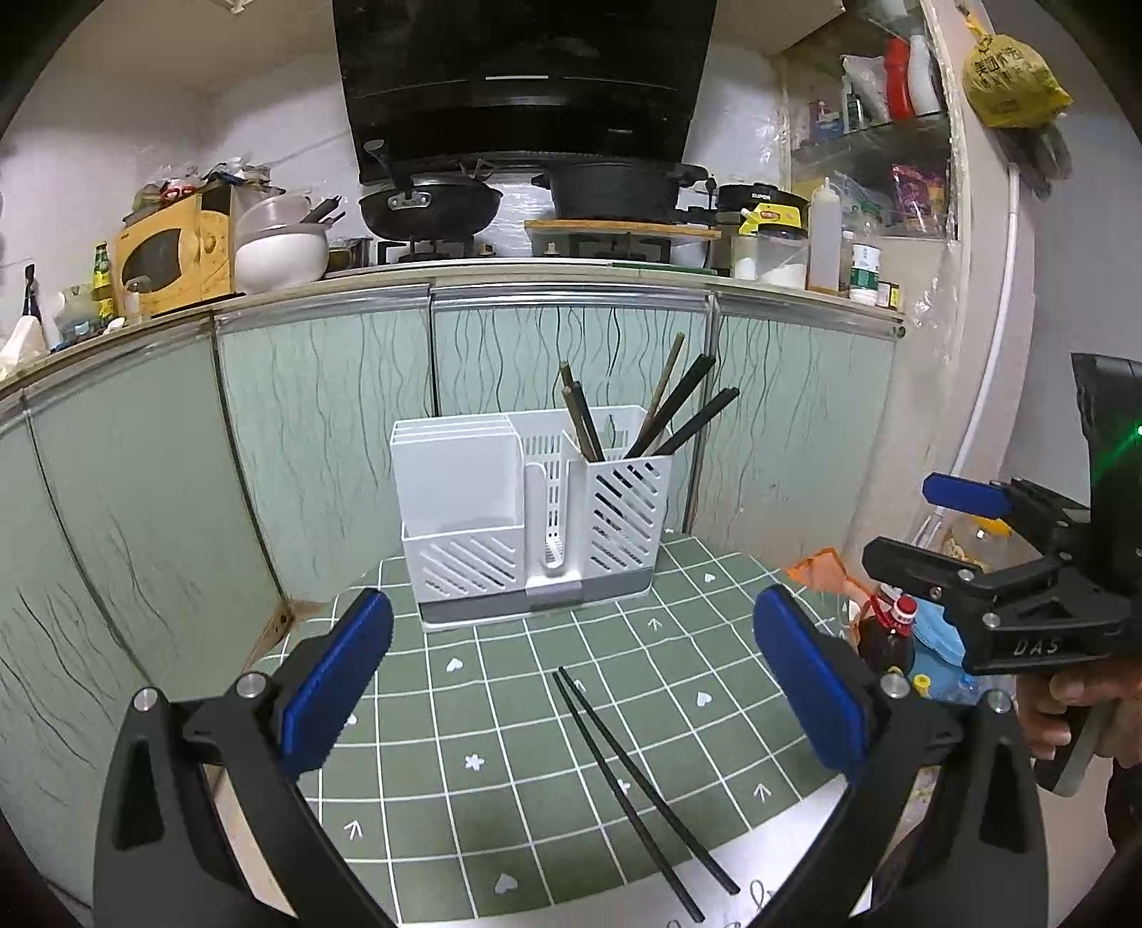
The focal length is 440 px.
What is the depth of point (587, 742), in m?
0.288
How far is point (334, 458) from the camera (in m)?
0.723
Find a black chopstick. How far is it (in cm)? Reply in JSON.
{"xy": [684, 832], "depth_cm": 21.6}
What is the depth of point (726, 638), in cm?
39.1
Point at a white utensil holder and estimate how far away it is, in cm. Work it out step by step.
Location: (509, 523)
Endpoints: (403, 527), (668, 493)
Size in pixels = √((668 - 403)² + (527 - 493)²) = 267 px
Actual size ≈ 24.0 cm
Depth = focal length × actual size / size in pixels = 440 × 24.0 / 267 = 39.6 cm
